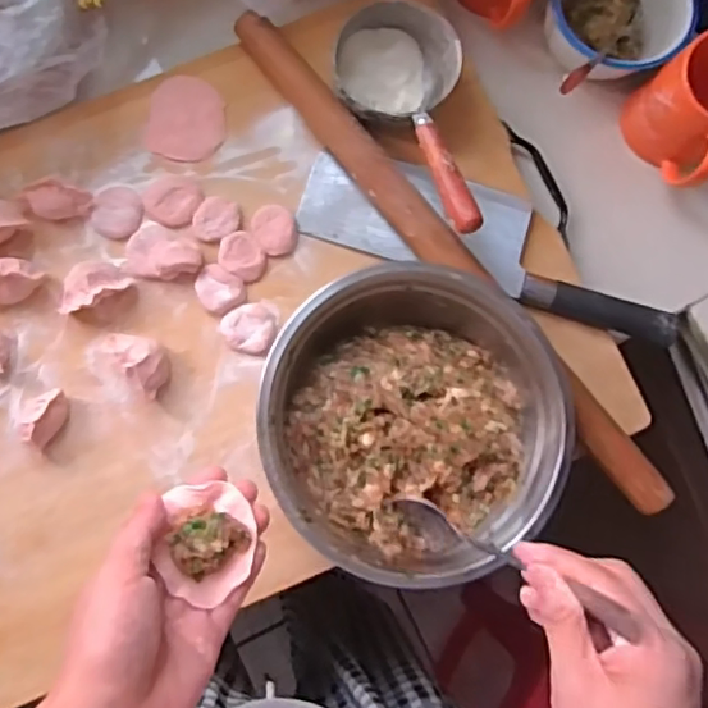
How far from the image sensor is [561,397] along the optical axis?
0.534 m

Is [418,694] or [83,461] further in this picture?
[418,694]

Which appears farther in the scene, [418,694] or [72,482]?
[418,694]

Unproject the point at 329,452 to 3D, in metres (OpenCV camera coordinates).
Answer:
(-0.022, 0.067, 0.536)

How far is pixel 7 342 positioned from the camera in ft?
1.743

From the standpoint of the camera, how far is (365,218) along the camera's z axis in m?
0.590

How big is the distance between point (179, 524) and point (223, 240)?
237 mm

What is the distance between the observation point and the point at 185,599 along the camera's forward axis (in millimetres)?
409

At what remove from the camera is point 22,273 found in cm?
52.0

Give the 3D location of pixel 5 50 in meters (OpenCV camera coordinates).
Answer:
(-0.221, -0.193, 0.417)

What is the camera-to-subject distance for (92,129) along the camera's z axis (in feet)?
1.807

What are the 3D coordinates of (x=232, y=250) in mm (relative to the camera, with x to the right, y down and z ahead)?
(-99, -83, 561)

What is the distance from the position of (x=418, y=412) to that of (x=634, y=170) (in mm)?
302

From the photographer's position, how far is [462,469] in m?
0.543

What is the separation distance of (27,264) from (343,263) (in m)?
0.247

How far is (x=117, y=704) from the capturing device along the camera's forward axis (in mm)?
338

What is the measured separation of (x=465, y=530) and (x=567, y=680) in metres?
0.151

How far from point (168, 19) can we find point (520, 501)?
48.9 centimetres

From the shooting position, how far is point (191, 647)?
394mm

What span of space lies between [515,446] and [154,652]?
290 mm
